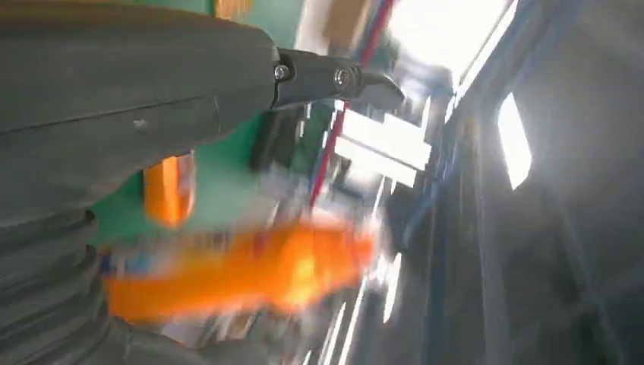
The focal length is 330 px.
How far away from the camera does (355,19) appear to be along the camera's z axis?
1.12 metres

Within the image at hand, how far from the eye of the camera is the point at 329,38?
114.9 centimetres

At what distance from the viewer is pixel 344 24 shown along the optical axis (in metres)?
1.13

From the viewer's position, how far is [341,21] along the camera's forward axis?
1123mm
